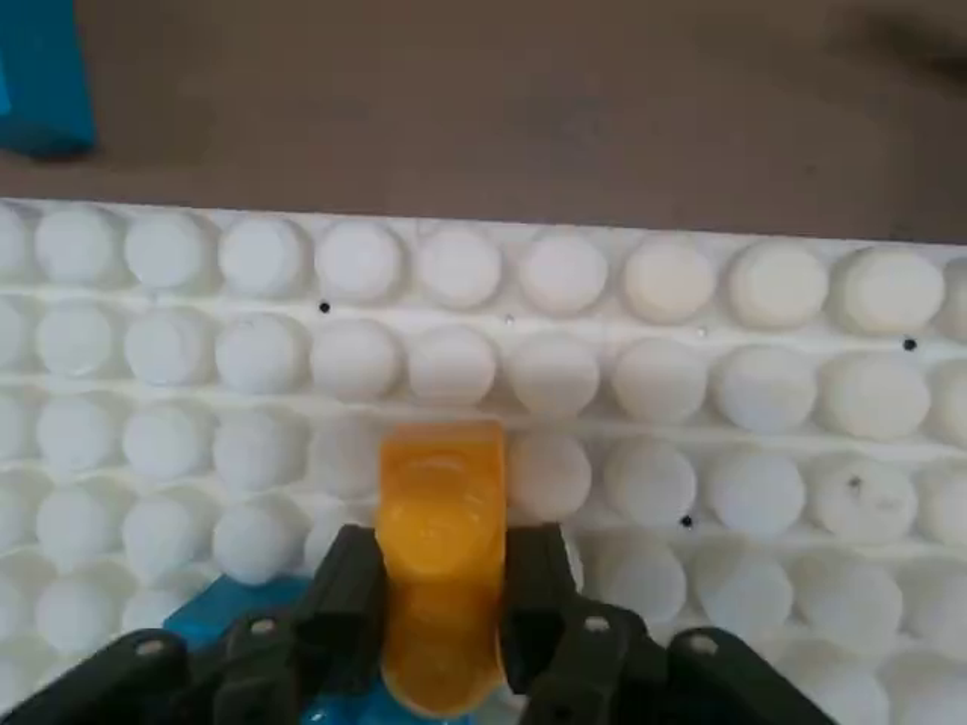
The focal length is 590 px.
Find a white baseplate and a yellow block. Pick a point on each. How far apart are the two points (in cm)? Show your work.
White baseplate: pixel (754, 394), depth ≈ 17.1 cm
Yellow block: pixel (441, 567), depth ≈ 11.9 cm
Difference in the image plane ≈ 9.4 cm
Depth difference = 17.1 - 11.9 = 5.2 cm
Total distance = √(difference in the image plane² + depth difference²) = √(9.4² + 5.2²) = 10.7 cm
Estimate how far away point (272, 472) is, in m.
0.187
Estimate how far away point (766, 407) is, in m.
0.171
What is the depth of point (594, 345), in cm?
17.9
